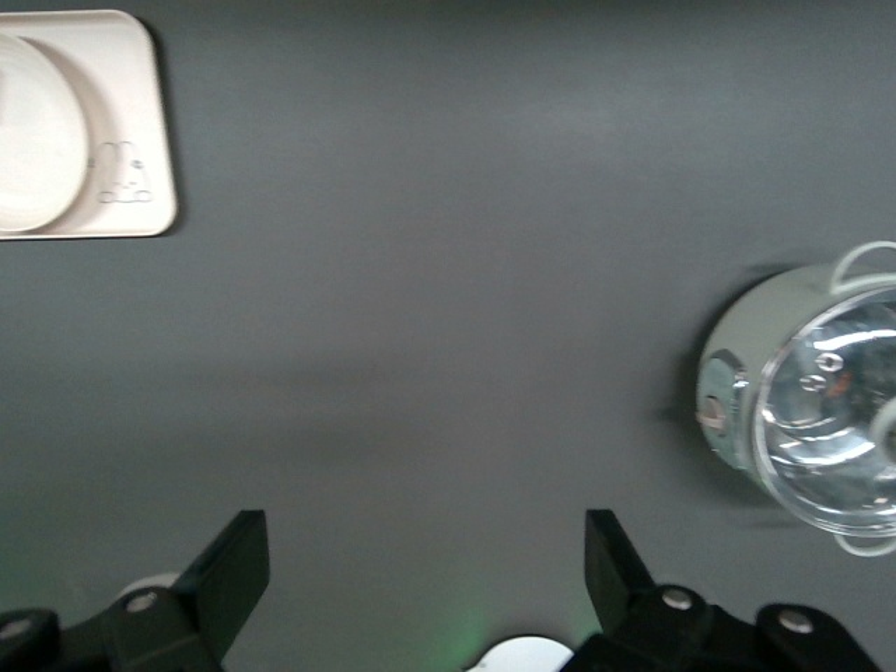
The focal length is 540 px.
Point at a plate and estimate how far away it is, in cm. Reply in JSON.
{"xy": [34, 139], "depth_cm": 56.5}
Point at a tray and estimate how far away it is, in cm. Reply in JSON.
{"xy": [133, 128], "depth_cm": 55.9}
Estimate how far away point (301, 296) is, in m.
0.60
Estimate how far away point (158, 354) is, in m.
0.62
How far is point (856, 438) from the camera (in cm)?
51.9
